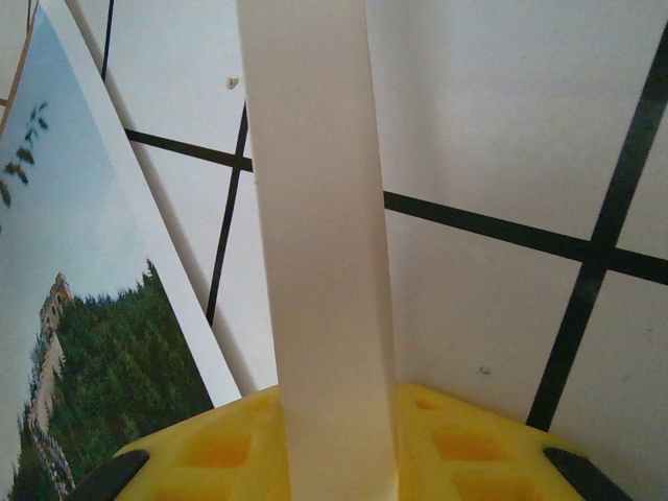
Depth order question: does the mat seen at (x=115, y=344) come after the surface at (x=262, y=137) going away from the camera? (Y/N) Y
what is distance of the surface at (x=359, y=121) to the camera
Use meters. Close to 0.078 m.
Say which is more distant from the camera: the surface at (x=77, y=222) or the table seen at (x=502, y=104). The surface at (x=77, y=222), by depth.
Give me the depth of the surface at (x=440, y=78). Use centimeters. 8.9 cm, roughly.
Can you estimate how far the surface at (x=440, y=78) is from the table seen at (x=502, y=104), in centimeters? I get 1.5 cm.
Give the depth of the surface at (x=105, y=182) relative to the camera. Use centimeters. Its depth is about 17.6 cm.
